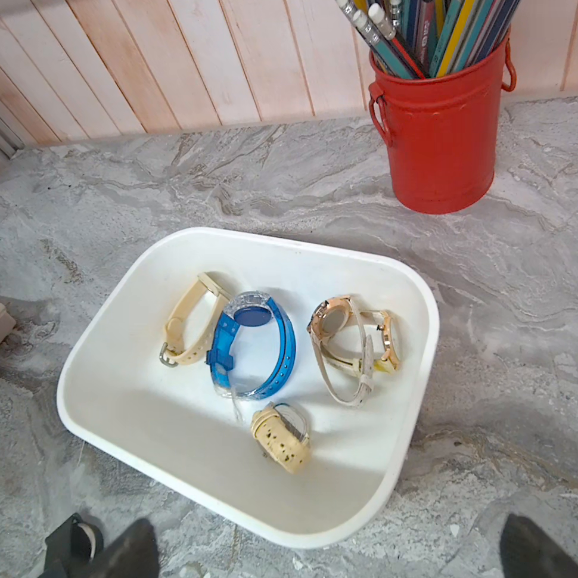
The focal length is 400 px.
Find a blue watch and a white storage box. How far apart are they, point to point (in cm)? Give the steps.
Blue watch: at (252, 307), depth ≈ 31.7 cm
White storage box: at (149, 412), depth ≈ 31.9 cm
Difference across the image ≈ 11.3 cm
Depth difference = 31.9 - 31.7 = 0.2 cm
Total distance = sqrt(difference across the image^2 + depth difference^2) = sqrt(11.3^2 + 0.2^2) = 11.3 cm
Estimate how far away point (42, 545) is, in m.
0.30
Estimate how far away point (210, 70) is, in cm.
51.6
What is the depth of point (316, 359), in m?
0.31
